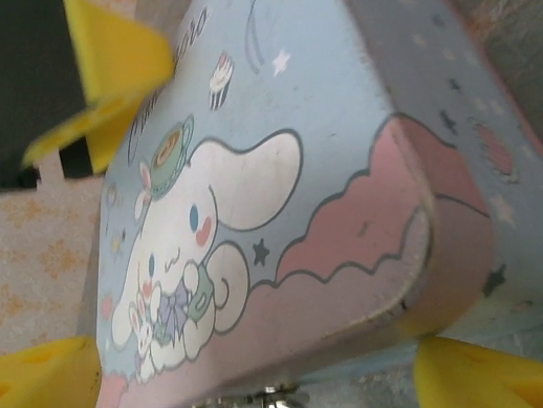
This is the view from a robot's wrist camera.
Looking through the camera, pixel 257,163 is about 0.092 meters away.
Pixel 8,15 has a depth from the camera of 0.118 meters.
Pixel 490,67 has a depth from the camera of 0.128 meters.
The z-distance from the camera to pixel 64,29 is 0.122 meters.
Relative to the camera, pixel 305,110 sits at a depth of 0.080 meters.
